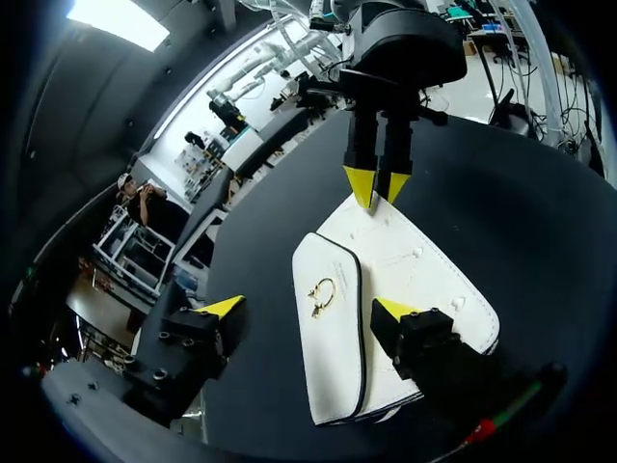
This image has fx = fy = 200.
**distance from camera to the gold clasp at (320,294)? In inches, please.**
6.5in

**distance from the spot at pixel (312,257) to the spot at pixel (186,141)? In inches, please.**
221.5in

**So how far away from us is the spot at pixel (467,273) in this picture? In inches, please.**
5.7in

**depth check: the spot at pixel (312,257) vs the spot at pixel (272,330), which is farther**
the spot at pixel (272,330)

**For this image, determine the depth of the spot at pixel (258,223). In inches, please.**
20.5in

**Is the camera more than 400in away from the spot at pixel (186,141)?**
no

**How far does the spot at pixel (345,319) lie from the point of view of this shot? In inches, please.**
5.1in

